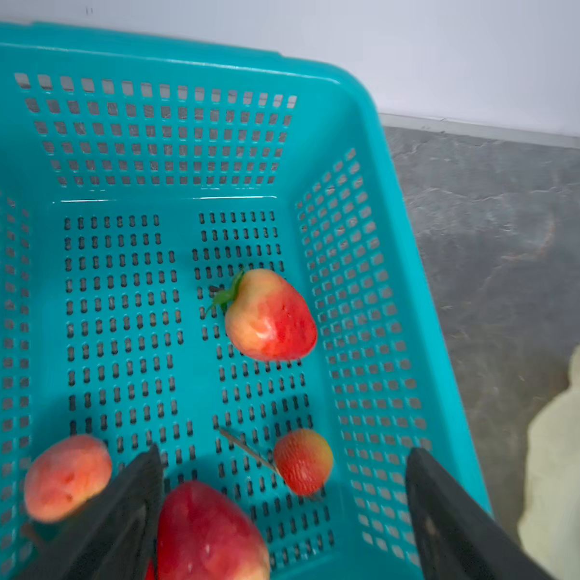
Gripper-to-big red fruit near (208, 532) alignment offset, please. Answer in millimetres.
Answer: left by 38 / down by 115
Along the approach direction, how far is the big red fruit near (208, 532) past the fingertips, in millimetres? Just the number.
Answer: 48
